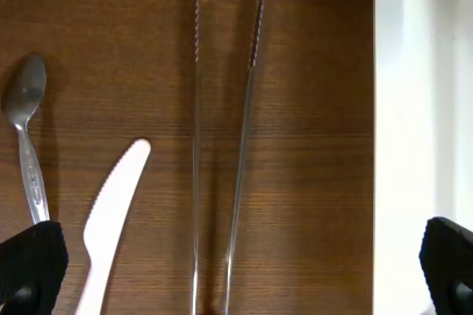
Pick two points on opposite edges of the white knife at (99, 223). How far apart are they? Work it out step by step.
Actual size ≈ 2.2 cm
Edges: (87, 219), (120, 230)
Size in the image = √((120 − 87)² + (230 − 219)²) = 35 px
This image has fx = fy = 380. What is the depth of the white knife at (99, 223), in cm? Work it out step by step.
Depth = focal length × actual size / size in the image = 380 × 2.2 / 35 = 23.9 cm
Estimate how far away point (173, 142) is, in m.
0.242
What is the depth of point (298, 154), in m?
0.249
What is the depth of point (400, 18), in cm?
20.4
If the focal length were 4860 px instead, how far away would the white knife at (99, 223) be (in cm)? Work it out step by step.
Depth = focal length × actual size / size in the image = 4860 × 2.2 / 35 = 305.5 cm
